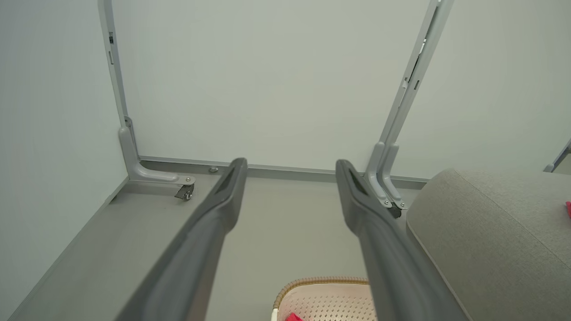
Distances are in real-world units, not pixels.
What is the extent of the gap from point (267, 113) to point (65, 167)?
1.851ft

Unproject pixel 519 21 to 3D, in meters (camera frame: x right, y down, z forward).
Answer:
(0.813, -0.484, 0.702)

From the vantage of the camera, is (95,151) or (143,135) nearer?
(95,151)

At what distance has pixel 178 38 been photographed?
0.639 meters

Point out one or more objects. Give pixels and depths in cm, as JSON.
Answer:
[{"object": "seat", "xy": [493, 225], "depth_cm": 44.6}]

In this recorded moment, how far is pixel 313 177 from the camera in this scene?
102.5 cm

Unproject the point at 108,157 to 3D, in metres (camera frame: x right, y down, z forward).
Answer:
(-0.496, -0.008, 0.603)

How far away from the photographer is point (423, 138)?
2.990ft

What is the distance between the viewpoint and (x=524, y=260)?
0.378 metres

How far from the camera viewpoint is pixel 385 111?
84.1 cm

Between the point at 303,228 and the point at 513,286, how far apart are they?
51.5 cm

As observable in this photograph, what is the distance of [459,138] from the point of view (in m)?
0.926

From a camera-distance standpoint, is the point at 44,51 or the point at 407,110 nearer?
the point at 44,51

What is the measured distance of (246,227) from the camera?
2.372ft

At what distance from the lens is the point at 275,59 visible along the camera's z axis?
0.703 metres

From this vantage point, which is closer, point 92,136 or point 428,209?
point 92,136

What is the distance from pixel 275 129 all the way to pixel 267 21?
35.1cm

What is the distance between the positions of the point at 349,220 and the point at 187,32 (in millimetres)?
747
